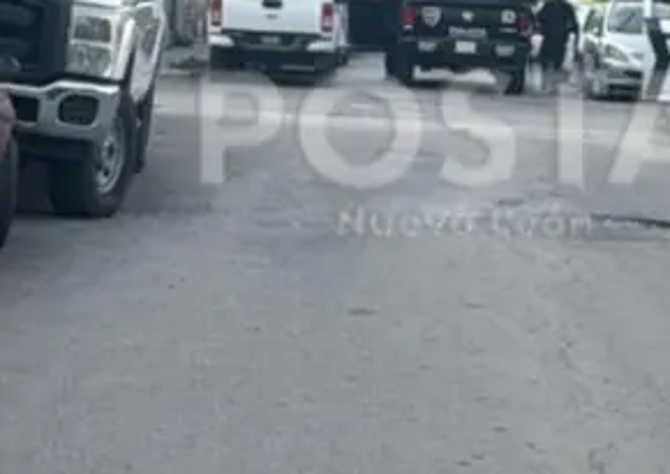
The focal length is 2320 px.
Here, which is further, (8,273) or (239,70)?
(239,70)

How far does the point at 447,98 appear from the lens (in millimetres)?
32013

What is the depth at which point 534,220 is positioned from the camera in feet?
53.4

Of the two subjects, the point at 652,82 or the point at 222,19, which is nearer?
the point at 652,82

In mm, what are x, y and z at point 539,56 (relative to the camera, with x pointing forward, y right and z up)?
(42970, 3794, 3347)

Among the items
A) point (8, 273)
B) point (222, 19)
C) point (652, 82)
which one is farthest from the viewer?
point (222, 19)

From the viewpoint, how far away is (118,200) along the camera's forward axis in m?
15.7

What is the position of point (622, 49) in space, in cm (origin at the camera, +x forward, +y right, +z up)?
(3267, 406, 265)

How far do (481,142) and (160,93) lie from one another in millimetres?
7817

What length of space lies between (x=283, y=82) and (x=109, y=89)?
20.3m

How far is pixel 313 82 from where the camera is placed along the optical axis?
35.4 m

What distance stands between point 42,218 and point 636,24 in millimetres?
19623

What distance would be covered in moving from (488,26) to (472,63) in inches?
24.6

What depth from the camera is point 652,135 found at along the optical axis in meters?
25.9

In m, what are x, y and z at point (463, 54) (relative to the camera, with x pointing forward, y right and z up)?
(33.99, 1.88, 2.68)

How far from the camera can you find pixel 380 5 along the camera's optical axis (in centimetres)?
5001

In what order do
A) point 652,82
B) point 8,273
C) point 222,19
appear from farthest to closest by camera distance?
point 222,19 → point 652,82 → point 8,273

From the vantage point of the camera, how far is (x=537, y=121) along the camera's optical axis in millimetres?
27517

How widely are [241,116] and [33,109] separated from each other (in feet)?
36.8

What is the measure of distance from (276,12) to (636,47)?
5651 mm

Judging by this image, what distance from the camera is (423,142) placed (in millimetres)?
22870

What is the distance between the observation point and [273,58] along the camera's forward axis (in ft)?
116
